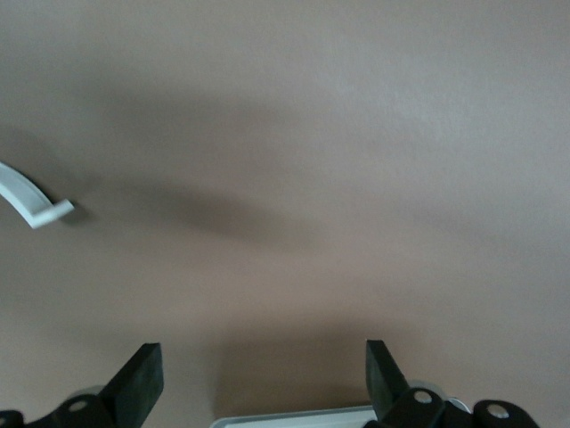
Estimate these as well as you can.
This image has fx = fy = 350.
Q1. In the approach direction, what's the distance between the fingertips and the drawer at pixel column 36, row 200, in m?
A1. 0.125 m

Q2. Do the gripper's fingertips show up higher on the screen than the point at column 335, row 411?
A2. Yes

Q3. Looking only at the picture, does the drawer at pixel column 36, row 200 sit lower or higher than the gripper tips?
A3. Higher

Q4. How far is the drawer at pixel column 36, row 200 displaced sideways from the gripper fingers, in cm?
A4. Left 19.9 cm

